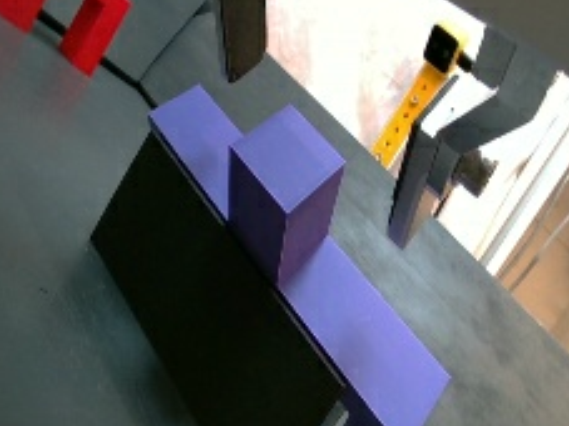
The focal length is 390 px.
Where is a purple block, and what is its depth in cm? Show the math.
Pixel: (284, 176)
Edges: (233, 144), (324, 235)
Apparent size = √((324 - 233)² + (235 - 144)²) = 129 px
Real size ≈ 4.6 cm
Distance = focal length · real size / apparent size = 390 · 4.6 / 129 = 13.9 cm
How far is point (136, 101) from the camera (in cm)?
45.8
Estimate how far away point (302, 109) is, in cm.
53.3
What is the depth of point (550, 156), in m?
0.488
